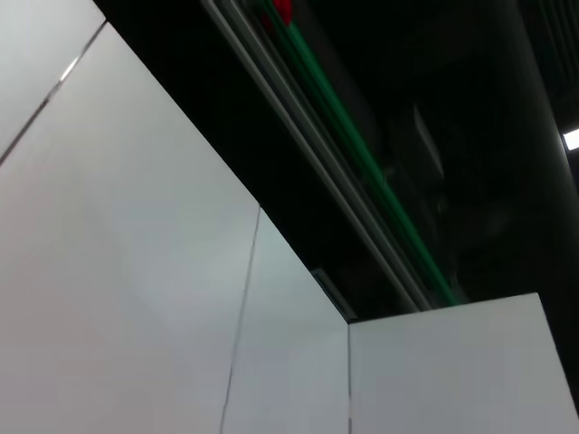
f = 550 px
Question: Please compare pixel x=441, y=346 and pixel x=422, y=132 and say which is nearer to the camera.
Answer: Pixel x=441, y=346.

Question: What's the distance from my viewpoint to pixel x=199, y=260?
Answer: 76.4 centimeters.

Question: How far does pixel x=139, y=276 lie from the point of view of this shot?
Answer: 64.5 centimeters.

Question: Straight-line distance, pixel x=422, y=132 to pixel x=441, y=346?
Answer: 156.8 centimeters.

Question: How long would a straight line from pixel x=199, y=260 to pixel x=268, y=354 be?
Answer: 20.6 centimeters.

Question: Give the 3D distance separating pixel x=50, y=194 and pixel x=119, y=206.
Answer: 9.6 centimeters.

Question: Depth estimate for pixel x=268, y=354, please.
Answer: 86.4 centimeters.

Question: Looking at this photo, what's the depth of pixel x=50, y=194?
Answer: 56.8 centimeters.

